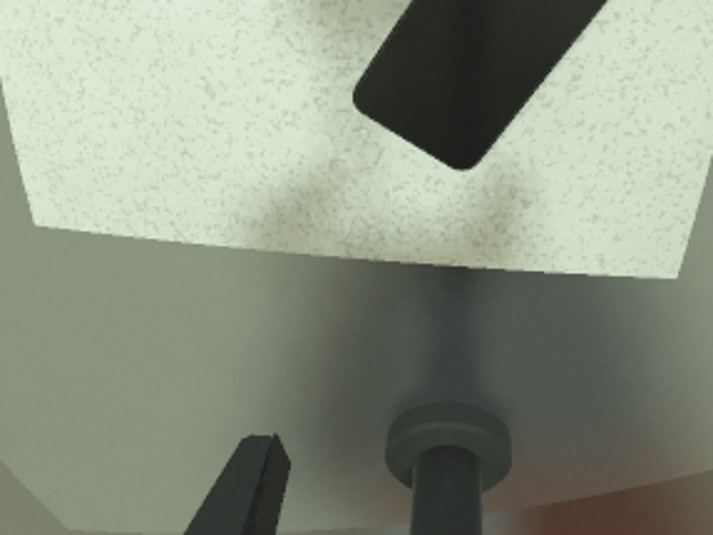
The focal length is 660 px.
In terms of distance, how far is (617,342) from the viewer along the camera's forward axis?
392 millimetres

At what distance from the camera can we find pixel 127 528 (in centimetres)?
63.5

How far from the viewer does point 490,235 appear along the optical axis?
1.174 feet

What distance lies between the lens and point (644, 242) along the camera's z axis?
0.34 metres

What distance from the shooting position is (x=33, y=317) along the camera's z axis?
1.523 ft

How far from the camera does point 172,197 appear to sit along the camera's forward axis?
377 millimetres

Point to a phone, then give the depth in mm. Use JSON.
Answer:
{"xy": [500, 11], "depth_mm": 277}

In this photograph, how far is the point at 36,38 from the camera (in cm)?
33.1

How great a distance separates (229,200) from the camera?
1.219 ft
